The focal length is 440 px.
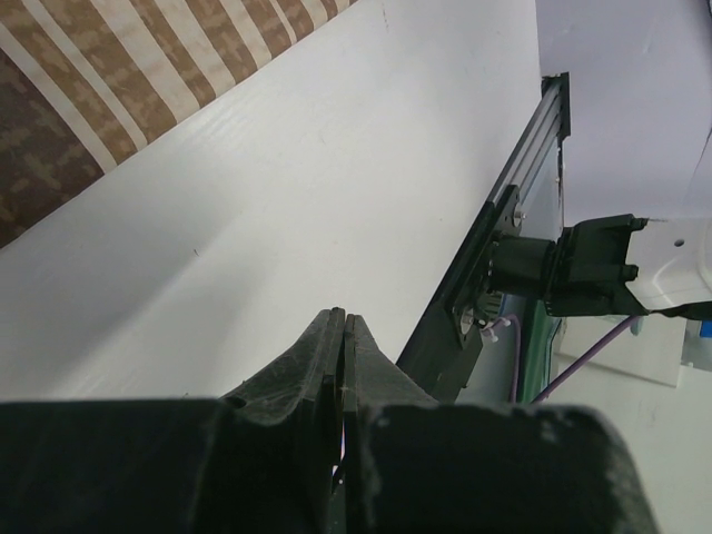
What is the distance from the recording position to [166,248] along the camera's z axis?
169mm

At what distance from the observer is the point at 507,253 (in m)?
0.436

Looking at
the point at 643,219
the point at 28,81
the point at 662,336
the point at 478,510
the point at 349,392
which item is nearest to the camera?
the point at 478,510

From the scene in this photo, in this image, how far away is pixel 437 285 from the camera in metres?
0.381

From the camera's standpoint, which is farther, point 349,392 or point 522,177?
point 522,177

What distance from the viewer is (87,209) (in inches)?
5.64

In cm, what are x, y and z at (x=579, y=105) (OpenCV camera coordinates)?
(31.6, -24.1, 62.5)

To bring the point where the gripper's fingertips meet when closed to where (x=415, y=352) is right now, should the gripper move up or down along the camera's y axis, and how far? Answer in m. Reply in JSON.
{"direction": "down", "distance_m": 0.051}

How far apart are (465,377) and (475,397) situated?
0.057 meters

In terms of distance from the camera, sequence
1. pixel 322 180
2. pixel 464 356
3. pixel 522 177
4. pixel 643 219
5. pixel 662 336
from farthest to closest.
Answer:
pixel 662 336, pixel 522 177, pixel 464 356, pixel 643 219, pixel 322 180

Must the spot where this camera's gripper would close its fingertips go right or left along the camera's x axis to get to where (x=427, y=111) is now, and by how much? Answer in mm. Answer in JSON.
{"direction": "right", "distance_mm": 54}

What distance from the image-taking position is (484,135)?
41.6 centimetres

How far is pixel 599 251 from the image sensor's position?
36.9 cm

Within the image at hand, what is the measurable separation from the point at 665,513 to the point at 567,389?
626mm

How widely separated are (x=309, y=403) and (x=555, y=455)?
0.048m

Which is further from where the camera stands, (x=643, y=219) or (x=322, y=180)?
(x=643, y=219)

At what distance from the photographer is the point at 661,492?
6.133 ft

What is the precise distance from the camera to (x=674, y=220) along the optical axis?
33.8 cm

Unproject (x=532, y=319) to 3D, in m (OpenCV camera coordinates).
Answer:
(0.233, 0.066, 0.589)

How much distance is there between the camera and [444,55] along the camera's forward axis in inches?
12.86

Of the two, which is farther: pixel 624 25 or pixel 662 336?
pixel 662 336

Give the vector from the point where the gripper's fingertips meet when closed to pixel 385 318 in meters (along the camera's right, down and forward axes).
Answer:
(0.022, 0.018, 0.167)

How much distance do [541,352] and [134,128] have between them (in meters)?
0.622

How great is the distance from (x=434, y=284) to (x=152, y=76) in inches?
10.84

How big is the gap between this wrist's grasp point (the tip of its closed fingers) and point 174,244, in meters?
0.078

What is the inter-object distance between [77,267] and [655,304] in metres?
0.390

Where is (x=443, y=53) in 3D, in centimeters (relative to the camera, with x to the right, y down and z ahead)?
(6.2, -16.3, 32.5)
